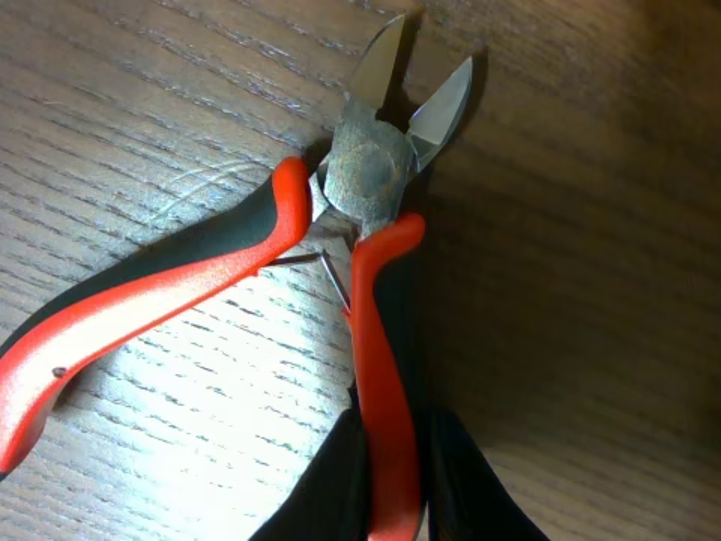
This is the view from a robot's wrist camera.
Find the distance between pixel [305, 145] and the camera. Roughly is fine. 3 in
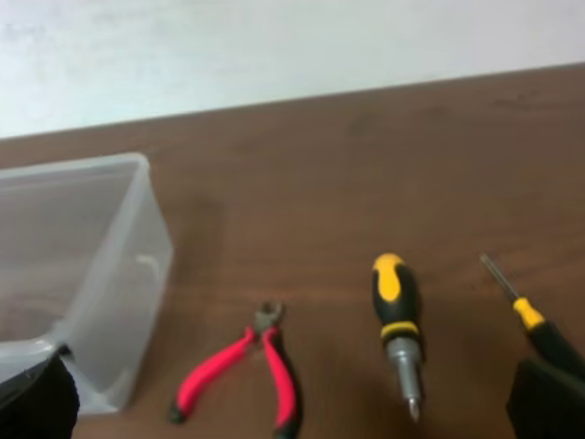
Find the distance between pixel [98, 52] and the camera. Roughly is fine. 23 in
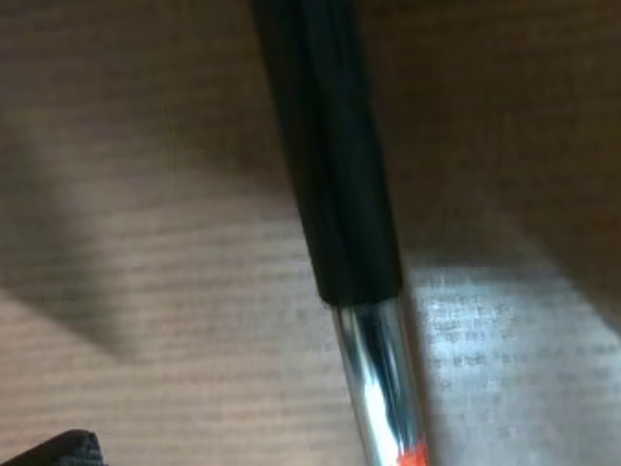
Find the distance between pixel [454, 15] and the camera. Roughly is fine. 3 in
